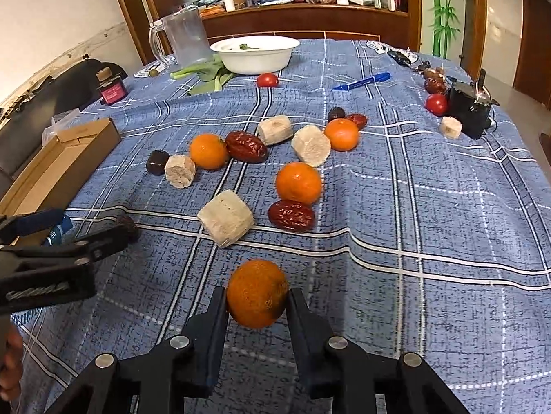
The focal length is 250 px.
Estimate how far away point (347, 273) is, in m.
0.143
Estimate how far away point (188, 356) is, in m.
0.072
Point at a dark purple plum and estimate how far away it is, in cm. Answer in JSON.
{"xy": [157, 161], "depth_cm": 23.6}
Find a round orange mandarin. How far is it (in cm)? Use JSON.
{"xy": [257, 293], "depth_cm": 10.5}
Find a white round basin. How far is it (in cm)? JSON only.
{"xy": [254, 53], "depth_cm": 31.3}
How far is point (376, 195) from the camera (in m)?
0.182
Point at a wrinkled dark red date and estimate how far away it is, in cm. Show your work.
Location: (291, 214)
Edge pixels: (268, 210), (315, 220)
Size in the image = sqrt((315 - 268)**2 + (220 - 210)**2) = 48 px
True size ~ 3.3 cm
Depth = focal length * true size / size in the image = 250 * 3.3 / 48 = 17.2 cm
